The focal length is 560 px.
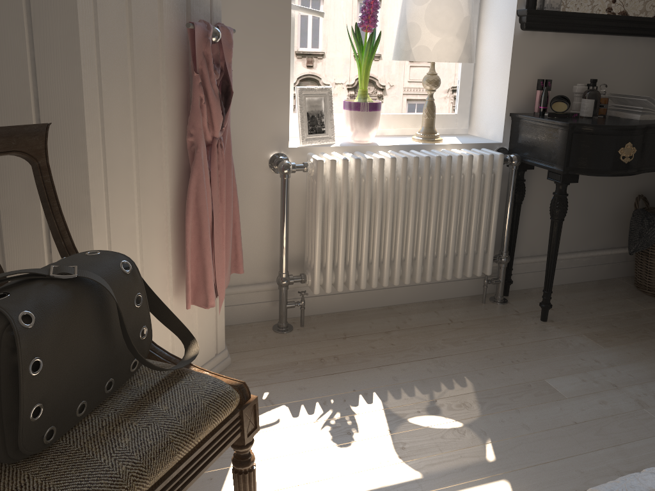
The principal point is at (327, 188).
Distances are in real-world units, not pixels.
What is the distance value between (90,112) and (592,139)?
5.64 ft

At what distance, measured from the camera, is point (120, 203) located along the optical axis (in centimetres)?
141

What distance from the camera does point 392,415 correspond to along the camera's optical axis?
1.68 meters

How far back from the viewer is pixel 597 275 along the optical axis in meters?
2.77

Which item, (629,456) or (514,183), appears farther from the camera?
(514,183)

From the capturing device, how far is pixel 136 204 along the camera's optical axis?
1464 millimetres

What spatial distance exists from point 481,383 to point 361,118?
1060mm

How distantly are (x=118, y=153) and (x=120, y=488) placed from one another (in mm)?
817

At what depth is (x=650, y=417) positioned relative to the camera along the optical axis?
172cm

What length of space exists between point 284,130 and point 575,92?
126cm

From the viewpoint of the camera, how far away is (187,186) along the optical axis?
64.0 inches

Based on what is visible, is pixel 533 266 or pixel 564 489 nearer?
pixel 564 489

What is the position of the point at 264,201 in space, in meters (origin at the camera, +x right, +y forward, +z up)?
(-0.24, 2.14, -0.05)

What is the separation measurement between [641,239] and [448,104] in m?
1.04

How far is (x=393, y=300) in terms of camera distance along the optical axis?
2.42 meters

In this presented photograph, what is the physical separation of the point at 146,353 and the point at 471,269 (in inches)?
63.5

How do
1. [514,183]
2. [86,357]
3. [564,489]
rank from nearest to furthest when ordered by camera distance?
[86,357] → [564,489] → [514,183]

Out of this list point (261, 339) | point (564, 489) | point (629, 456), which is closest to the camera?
point (564, 489)

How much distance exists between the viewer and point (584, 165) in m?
2.12

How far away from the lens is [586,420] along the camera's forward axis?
1.69 m

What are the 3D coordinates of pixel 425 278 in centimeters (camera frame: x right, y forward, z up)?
(39, 228, -36)

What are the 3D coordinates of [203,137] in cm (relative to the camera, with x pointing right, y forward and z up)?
(-34, 155, 14)
